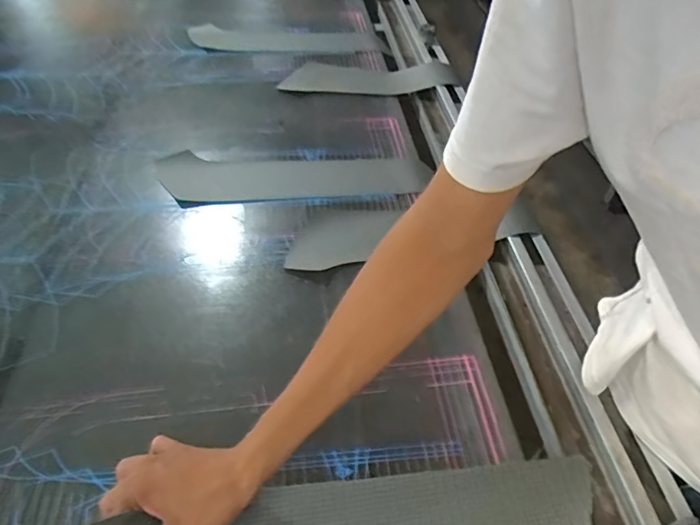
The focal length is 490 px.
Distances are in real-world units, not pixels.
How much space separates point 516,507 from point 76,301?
53.1cm

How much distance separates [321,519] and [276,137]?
609 mm

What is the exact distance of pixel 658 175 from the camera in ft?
0.846

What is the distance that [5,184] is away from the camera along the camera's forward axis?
74.3 centimetres

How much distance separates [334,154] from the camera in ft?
2.668

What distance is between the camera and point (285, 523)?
1.418 ft

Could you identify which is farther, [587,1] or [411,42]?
[411,42]

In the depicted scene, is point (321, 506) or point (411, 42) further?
point (411, 42)

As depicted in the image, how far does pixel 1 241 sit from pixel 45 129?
0.273m

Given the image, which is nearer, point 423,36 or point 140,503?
point 140,503

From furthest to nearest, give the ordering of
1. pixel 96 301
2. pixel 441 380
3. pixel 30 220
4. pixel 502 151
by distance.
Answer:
pixel 30 220 > pixel 96 301 > pixel 441 380 > pixel 502 151

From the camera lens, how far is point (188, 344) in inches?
22.08

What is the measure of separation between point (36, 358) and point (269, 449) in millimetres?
317

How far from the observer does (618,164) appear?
28.2cm

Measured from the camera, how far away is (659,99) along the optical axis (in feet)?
0.765

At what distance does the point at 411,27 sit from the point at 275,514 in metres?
1.111

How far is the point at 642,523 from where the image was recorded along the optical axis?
0.408 m

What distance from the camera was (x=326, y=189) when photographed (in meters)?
0.746

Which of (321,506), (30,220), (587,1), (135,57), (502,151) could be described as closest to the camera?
(587,1)

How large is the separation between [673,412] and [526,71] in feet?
1.082

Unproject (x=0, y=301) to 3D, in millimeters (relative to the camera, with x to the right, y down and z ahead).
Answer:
(-408, 46, 597)

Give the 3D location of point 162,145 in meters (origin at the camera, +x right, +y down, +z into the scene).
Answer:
(-0.296, -0.187, 0.796)

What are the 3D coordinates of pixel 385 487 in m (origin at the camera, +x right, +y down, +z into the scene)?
(0.034, 0.210, 0.454)
